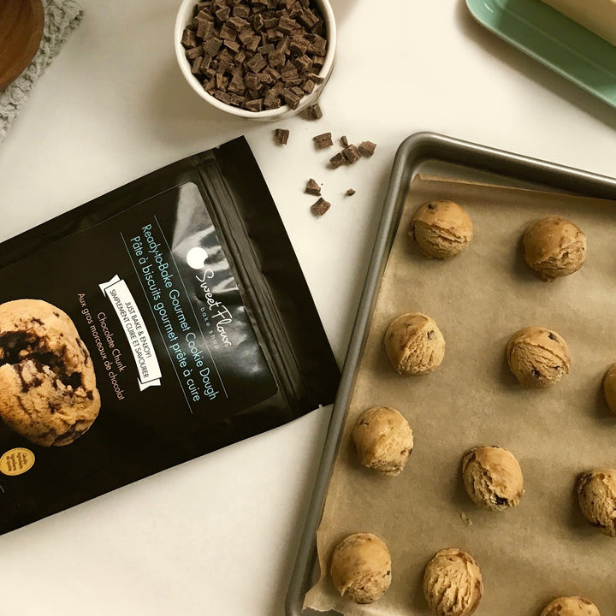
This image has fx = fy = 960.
the cookie dough ball at [361, 568] width: 3.6 centimetres
the cookie dough ball at [361, 568] camera range: 57.3 centimetres
